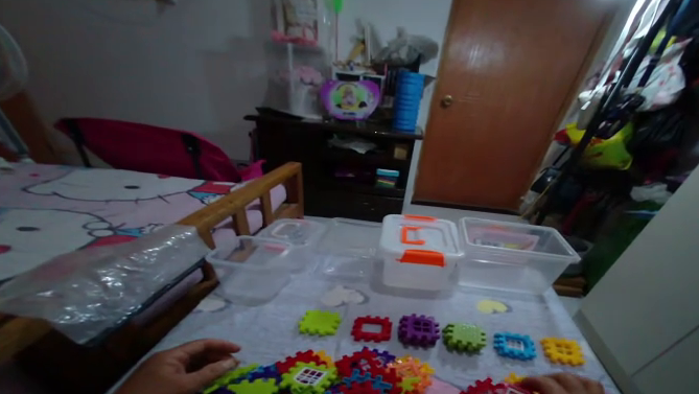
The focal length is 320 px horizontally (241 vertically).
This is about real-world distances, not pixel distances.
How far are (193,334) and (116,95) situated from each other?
242.2 cm

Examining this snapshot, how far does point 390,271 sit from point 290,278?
0.179 metres

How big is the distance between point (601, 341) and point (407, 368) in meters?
1.105

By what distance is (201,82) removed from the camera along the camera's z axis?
2.443m

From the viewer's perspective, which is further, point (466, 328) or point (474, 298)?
point (474, 298)

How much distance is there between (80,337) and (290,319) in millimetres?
225

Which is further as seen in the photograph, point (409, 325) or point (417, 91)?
point (417, 91)

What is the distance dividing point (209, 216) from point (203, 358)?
39.0cm

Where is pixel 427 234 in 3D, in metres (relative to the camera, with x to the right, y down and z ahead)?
(0.146, 0.090, 0.593)

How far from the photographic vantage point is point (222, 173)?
1.406 meters

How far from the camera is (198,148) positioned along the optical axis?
1314 millimetres

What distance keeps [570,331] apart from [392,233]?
37.3 centimetres

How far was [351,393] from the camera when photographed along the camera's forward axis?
29.0 centimetres

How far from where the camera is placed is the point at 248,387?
1.002 ft

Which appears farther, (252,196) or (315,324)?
(252,196)

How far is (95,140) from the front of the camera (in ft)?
4.422

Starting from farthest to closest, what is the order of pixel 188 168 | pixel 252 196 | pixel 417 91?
1. pixel 417 91
2. pixel 188 168
3. pixel 252 196

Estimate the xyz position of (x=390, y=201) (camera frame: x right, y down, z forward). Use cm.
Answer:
(25.2, 4.1, 199.0)

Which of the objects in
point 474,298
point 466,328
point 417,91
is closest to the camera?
point 466,328

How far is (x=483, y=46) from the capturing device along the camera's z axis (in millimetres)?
2237

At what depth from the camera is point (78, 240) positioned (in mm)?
849

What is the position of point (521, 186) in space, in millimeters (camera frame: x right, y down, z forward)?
(1409, -123, 2596)

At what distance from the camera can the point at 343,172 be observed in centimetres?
211.9
